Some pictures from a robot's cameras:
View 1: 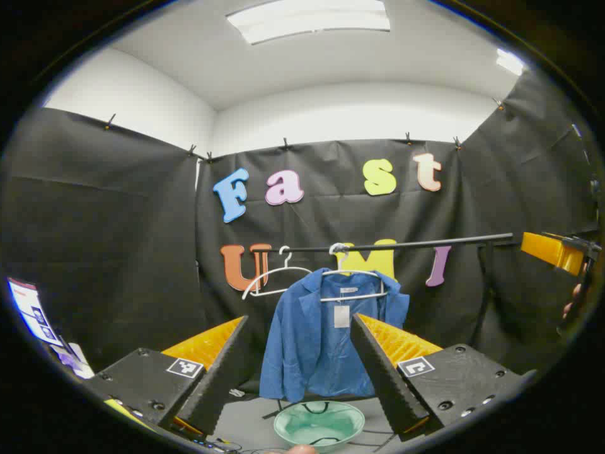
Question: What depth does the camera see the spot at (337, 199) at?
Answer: 39.6 in

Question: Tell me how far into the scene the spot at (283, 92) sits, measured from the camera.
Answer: 71.1 in

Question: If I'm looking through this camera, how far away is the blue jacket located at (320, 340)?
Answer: 19.9 in

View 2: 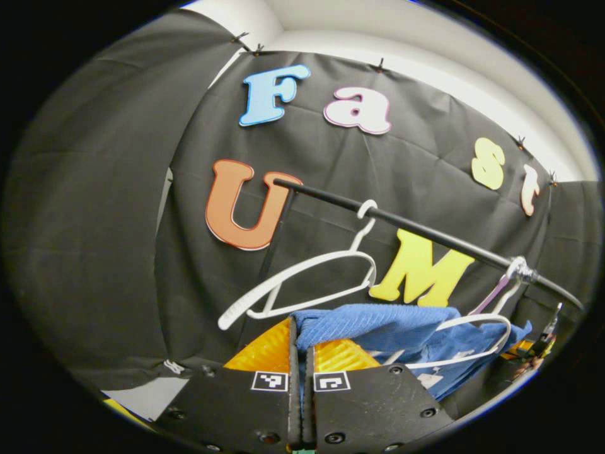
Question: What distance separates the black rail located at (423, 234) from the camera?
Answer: 8.5 in

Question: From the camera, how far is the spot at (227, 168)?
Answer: 22.8 in

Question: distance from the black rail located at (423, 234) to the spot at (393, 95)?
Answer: 24.8 in

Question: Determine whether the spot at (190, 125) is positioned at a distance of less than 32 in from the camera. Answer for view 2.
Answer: yep

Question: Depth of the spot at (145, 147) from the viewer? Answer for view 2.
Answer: 16.6 in

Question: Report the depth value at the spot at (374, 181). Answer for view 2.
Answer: 21.3 in

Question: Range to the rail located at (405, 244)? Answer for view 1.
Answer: 16.8 in

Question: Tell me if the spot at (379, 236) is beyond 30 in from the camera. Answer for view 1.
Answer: yep

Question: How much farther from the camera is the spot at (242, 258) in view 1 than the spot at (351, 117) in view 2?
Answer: 20.1 in

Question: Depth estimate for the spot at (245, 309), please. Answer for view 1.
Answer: 39.4 in

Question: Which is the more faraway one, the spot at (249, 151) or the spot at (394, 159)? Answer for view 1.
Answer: the spot at (249, 151)

